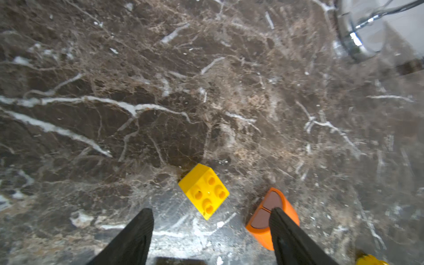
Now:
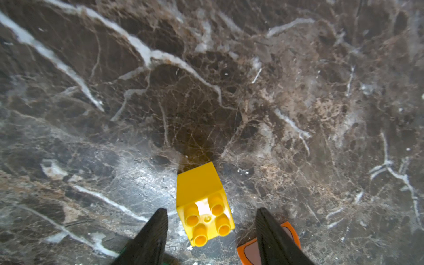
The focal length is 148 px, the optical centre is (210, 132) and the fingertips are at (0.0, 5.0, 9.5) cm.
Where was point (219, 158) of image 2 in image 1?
[203, 158]
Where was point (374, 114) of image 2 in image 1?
[286, 93]
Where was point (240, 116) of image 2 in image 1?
[205, 125]
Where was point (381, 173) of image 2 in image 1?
[313, 126]
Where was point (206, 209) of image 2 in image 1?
[205, 185]
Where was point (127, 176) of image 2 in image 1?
[140, 200]
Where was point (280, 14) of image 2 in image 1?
[204, 61]
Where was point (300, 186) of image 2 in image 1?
[266, 157]
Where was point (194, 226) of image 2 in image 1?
[202, 200]
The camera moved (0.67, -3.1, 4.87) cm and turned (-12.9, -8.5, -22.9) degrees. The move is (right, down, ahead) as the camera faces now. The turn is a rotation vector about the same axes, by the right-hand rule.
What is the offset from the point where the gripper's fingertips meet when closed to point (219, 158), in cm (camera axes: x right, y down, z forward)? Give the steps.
Match in image 1: (203, 158)
Lens distortion: small
Corrected for the turn = (203, 158) rotated by (12.9, 8.5, 22.9) degrees = (222, 125)
Shift in y = 125 − 158 = -33 px
Pixels from centre = 125 − 132 = -7 px
Depth = (focal length × move down − pixels from centre × move ahead) ÷ shift = (148 × (-3.1) − (-7) × 4.87) ÷ (-33) = (-458.8 − (-34.09)) ÷ (-33) = -424.71 ÷ (-33) = 12.9 cm
Right of the camera ≈ 0.8 cm
Down from the camera ≈ 2.1 cm
From the fingertips = (right, down, depth) − fingertips = (0.8, 2.1, 12.9) − (0.0, 5.0, 9.5) = (0.8, -2.9, 3.4) cm
Between the fingers? no
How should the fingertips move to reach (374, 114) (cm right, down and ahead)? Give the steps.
Match in image 1: (286, 93)
Lens distortion: small, but non-square pixels can throw off triangulation
Depth ≈ 15.1 cm
Right of the camera ≈ 16.9 cm
Down from the camera ≈ -1.7 cm
From the fingertips = (right, down, depth) − fingertips = (16.9, -1.7, 15.1) − (0.0, 5.0, 9.5) = (16.9, -6.7, 5.6) cm
Between the fingers? no
